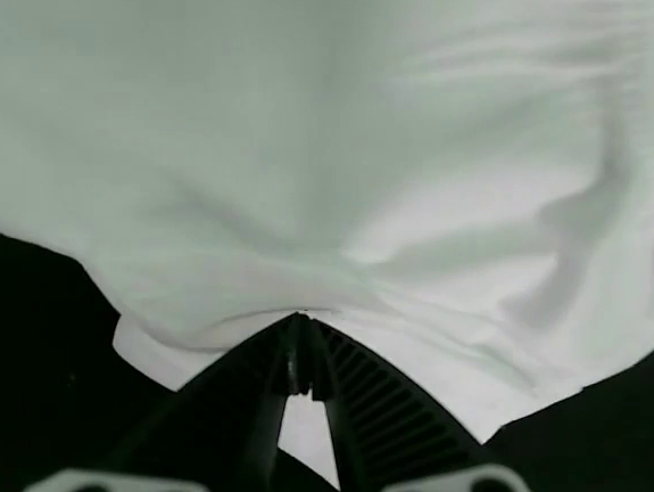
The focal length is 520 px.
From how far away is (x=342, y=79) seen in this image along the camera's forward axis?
13.0 cm

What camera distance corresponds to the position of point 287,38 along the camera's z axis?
0.414 feet

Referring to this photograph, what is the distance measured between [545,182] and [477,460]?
8.2cm

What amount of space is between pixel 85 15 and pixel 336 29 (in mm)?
61

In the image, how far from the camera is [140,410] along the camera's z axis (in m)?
0.192

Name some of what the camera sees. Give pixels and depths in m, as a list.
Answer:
- shirt (365, 132): 0.135 m

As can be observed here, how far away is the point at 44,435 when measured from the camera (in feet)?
0.662

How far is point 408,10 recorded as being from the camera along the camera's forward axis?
0.393 feet

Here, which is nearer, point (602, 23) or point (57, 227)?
point (602, 23)

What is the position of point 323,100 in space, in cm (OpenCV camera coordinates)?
(-0.1, -3.7, 13.4)

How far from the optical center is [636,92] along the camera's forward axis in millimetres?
126

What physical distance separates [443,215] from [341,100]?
41 millimetres

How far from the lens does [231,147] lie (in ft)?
0.457

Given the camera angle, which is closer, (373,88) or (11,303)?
(373,88)

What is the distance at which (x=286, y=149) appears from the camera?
13.8cm

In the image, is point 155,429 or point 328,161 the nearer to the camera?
point 155,429

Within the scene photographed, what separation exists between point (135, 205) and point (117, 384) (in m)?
0.076

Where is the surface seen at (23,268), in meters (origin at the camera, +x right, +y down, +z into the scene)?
(-0.096, 0.007, 0.164)
